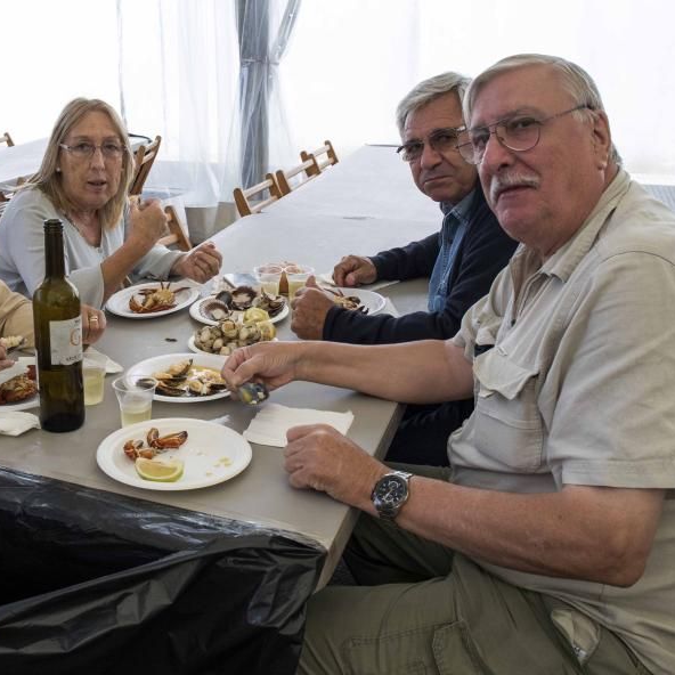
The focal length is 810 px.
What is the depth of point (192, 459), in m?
1.374
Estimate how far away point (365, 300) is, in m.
2.246
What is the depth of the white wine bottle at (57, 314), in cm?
143.4
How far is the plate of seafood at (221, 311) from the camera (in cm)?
215.4
